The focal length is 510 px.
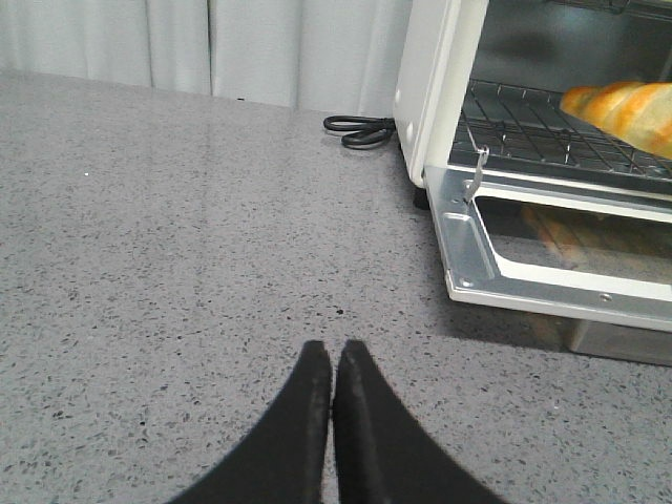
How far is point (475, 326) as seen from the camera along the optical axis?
0.960 ft

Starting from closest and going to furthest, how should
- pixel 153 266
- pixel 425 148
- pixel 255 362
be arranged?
pixel 255 362 → pixel 153 266 → pixel 425 148

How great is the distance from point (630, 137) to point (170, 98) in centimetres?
48.2

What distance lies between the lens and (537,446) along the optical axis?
8.78 inches

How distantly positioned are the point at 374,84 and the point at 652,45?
296 millimetres

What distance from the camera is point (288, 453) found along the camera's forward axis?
67 millimetres

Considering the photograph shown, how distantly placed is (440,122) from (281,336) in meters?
0.201

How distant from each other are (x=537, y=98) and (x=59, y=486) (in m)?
0.543

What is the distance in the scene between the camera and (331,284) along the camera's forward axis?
0.313 metres

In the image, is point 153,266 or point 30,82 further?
point 30,82

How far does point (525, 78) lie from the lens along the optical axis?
21.65 inches

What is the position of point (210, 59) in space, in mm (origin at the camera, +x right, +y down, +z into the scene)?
(-152, -204, 624)

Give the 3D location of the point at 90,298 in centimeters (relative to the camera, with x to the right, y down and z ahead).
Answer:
(-13.0, 3.7, 27.3)

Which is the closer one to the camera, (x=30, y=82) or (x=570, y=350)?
(x=570, y=350)

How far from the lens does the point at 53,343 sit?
242 millimetres

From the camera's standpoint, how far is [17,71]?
2.063 feet

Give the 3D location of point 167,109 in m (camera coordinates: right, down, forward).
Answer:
(-0.187, -0.132, 0.572)

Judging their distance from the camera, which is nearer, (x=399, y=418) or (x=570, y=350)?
(x=399, y=418)

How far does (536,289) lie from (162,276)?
20.7 centimetres

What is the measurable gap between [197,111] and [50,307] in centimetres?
35.8

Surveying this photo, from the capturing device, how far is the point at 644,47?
1.743ft

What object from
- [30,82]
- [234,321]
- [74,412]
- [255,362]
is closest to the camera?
[74,412]

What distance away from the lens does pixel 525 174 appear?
1.322ft
